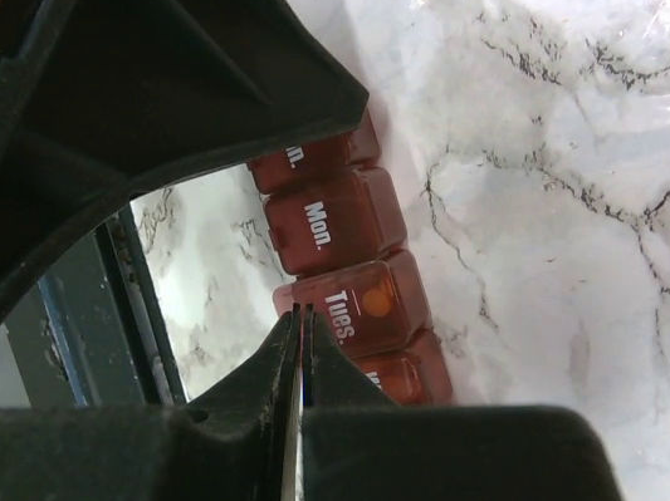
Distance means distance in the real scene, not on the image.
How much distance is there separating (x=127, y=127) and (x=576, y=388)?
0.14 m

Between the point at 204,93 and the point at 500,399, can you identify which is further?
the point at 500,399

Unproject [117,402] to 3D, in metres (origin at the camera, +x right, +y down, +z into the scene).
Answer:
(-0.127, 0.089, 0.283)

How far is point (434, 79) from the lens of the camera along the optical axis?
0.15 m

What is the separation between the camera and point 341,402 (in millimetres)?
82

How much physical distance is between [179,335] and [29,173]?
17.1 cm

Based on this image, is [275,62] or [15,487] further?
[275,62]

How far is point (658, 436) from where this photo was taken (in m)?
0.14

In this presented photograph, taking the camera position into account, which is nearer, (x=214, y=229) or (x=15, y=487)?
(x=15, y=487)

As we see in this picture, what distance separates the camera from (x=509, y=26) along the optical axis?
138 mm

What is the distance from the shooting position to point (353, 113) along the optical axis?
0.14 meters

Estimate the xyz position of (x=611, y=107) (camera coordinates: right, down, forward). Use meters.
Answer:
(0.072, -0.037, 0.130)

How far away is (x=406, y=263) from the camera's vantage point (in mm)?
161

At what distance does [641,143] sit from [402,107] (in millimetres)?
67

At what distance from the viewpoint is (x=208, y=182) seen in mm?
206

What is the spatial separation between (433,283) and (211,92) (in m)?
0.10

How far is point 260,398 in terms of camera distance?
3.26 inches

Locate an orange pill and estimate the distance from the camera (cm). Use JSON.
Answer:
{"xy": [378, 298], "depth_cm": 15.3}
